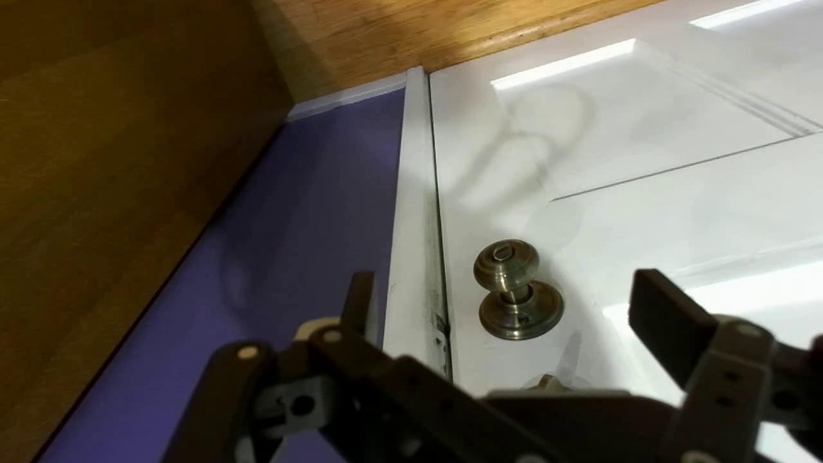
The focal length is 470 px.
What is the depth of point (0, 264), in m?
0.418
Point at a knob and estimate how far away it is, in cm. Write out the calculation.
Position in the image: (521, 307)
Opposite edges: (486, 246), (536, 336)
Apparent size = √((536 − 486)² + (336 − 246)²) = 103 px
Physical size ≈ 7.8 cm
Distance from the camera = focal length × physical size ÷ apparent size = 470 × 7.8 ÷ 103 = 35.6 cm
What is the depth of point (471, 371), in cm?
35.2
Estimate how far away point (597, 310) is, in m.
0.364
